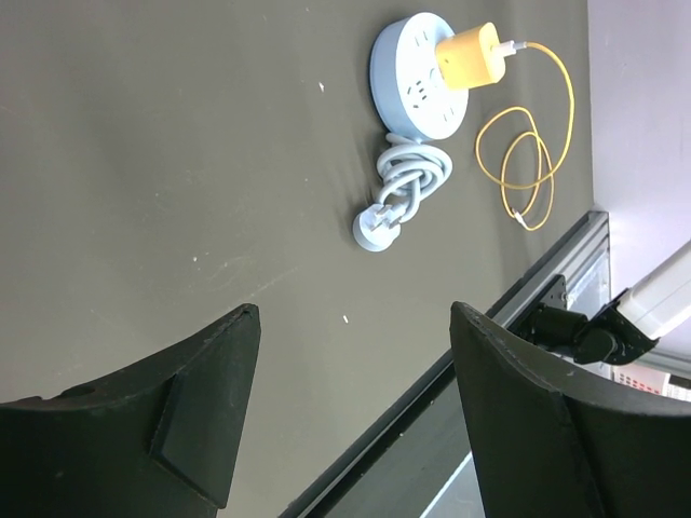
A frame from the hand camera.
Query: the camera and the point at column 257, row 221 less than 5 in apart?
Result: no
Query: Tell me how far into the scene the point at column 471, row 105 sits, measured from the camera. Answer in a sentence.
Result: The z-distance from the camera to the point at column 471, row 105 is 17.4 in.
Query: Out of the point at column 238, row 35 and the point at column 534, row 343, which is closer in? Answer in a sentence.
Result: In the comparison between the point at column 238, row 35 and the point at column 534, row 343, the closer to the camera is the point at column 238, row 35.
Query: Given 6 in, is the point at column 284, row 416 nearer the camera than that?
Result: no
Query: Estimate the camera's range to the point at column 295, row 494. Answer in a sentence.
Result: From the viewpoint of this photo, the point at column 295, row 494 is 13.8 in away.
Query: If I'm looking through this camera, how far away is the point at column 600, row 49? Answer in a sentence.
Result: Relative to the camera, the point at column 600, row 49 sits at a depth of 26.0 in.
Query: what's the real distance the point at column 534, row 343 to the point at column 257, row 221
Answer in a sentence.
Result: The distance from the point at column 534, row 343 to the point at column 257, row 221 is 17.7 in.
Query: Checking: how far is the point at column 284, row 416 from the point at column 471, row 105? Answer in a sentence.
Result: Going straight from the point at column 284, row 416 to the point at column 471, row 105 covers 14.0 in.
